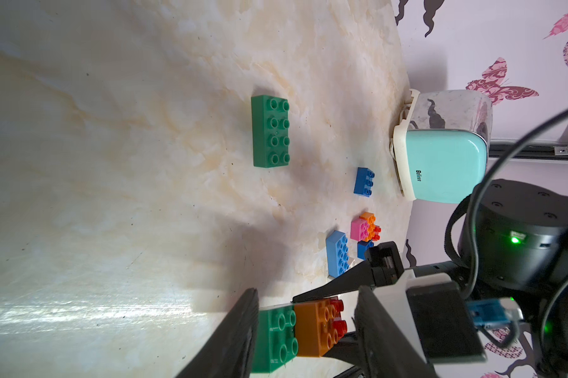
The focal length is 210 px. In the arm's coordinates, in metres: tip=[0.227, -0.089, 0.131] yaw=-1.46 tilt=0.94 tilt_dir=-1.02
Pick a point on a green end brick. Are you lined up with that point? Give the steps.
Green end brick: pixel (270, 108)
Where the gripper would land if lowered straight down: (189, 238)
Gap right in the image: about 0.066 m
Gap up in the image: about 0.100 m
Image right, in the arm's axes = (cos(yaw), sin(yaw)) = (cos(-1.46), sin(-1.46)) = (0.111, -0.994)
Image up, in the arm's axes = (-sin(yaw), cos(yaw)) = (0.994, 0.111)
Move = gap right * image right + gap up * image up = 0.066 * (0.111, -0.994) + 0.100 * (0.994, 0.111) = (0.107, -0.055) m
Target = tip + move = (0.227, -0.089) + (0.107, -0.055) = (0.334, -0.144) m
Distance to move = sqrt(0.107^2 + (-0.055)^2) = 0.120 m
Lined up (within 0.02 m)? 0.120 >= 0.02, so no
